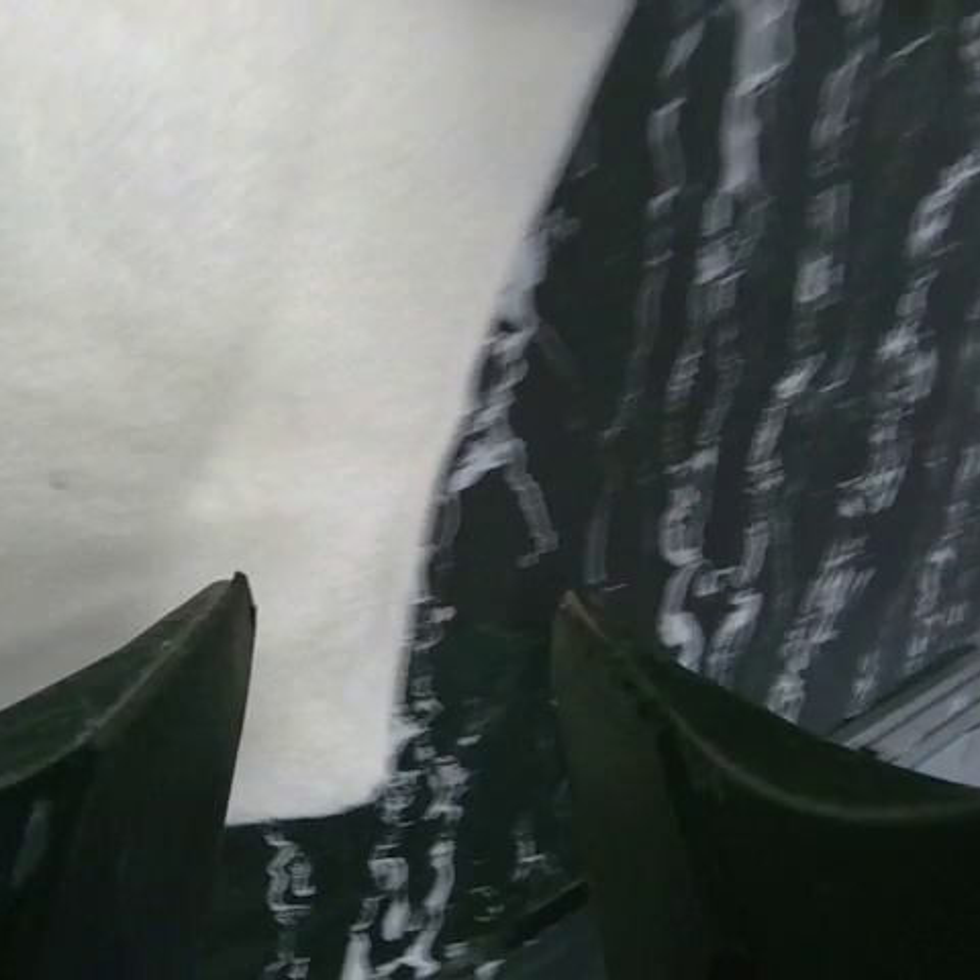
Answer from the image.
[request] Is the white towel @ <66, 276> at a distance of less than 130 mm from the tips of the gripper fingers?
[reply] yes
